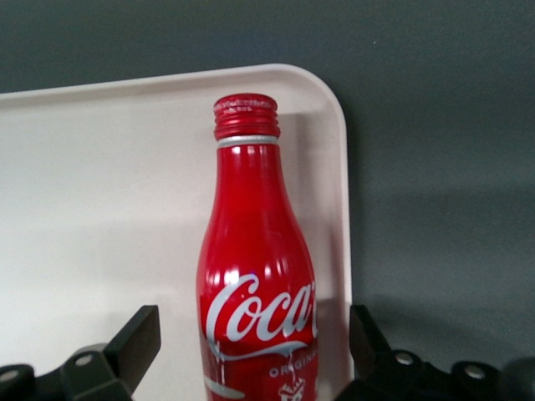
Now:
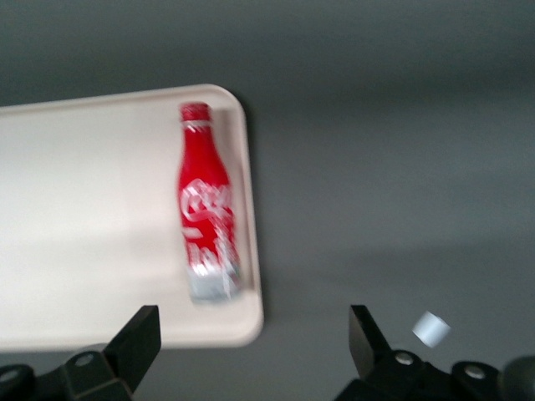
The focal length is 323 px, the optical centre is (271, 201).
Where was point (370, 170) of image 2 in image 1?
out of view
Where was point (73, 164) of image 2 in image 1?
[29, 199]
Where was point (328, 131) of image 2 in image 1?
[516, 162]
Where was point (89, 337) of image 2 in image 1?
out of view
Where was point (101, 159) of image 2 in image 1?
[75, 193]
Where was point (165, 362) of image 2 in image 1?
out of view
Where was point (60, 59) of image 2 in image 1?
[21, 20]
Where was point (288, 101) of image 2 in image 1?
[433, 100]
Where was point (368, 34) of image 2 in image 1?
out of view
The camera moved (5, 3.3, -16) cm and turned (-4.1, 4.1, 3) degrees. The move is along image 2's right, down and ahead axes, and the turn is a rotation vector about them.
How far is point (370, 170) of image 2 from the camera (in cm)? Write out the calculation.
In image 1: out of view, so can't triangulate
Depth ≈ 32.3 cm
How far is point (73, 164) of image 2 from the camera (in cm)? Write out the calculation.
In image 1: (29, 199)
Lens distortion: small
Corrected for the turn = (29, 199) rotated by (4.1, -4.1, -3) degrees = (-10, 189)
Parallax in x = -10 - 73 = -83 px
Pixels from centre = -10 - 271 = -281 px
Depth = (focal length * move right - pixels from centre * move ahead) / parallax = (323 * 5 - (-281) * (-16)) / (-83) = (1615 - 4496) / (-83) = -2881 / (-83) = 34.7 cm
